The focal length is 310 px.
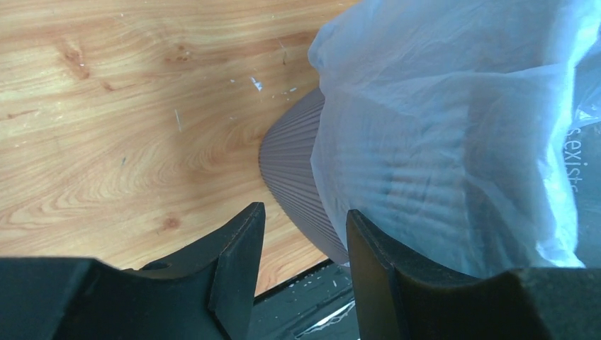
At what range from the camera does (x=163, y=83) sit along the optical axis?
0.985ft

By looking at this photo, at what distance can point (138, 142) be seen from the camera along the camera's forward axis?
294 mm

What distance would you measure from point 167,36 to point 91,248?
215mm

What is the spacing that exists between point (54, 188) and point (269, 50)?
24.9 centimetres

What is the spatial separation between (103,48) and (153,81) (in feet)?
0.16

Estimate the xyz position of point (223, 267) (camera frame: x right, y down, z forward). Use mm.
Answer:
(-21, 24, 77)

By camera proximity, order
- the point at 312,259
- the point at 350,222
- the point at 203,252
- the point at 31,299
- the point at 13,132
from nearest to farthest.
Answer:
the point at 31,299 < the point at 203,252 < the point at 350,222 < the point at 13,132 < the point at 312,259

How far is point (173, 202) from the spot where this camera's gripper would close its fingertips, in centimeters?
20.9

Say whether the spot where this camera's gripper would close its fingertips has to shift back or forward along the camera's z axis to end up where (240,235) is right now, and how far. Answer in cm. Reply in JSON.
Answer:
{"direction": "back", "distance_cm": 5.0}

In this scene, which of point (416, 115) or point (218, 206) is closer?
point (416, 115)

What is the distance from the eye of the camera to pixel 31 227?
0.26 meters

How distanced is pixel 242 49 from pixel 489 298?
342 mm

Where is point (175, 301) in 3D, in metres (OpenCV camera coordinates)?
(-0.021, 0.021, 0.050)

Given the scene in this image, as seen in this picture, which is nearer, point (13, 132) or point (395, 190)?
point (395, 190)

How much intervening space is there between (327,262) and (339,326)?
8.8 cm

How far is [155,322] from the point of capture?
0.163ft

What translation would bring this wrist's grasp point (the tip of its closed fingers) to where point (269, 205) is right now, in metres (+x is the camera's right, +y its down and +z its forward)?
(-0.041, 0.018, 0.203)

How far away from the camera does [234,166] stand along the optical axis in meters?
0.33

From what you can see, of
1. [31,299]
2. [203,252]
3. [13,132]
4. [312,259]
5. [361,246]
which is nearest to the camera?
[31,299]

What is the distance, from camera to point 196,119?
1.034ft

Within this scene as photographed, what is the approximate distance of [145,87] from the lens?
29.4cm

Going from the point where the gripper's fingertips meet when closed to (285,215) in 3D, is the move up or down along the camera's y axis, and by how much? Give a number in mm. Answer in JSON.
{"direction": "down", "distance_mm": 32}

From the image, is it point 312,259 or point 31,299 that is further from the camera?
point 312,259

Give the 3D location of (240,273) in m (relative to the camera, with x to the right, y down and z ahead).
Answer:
(-0.020, 0.031, 0.095)

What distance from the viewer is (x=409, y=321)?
0.06m

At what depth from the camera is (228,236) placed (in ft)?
0.32

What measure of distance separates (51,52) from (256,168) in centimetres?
21.0
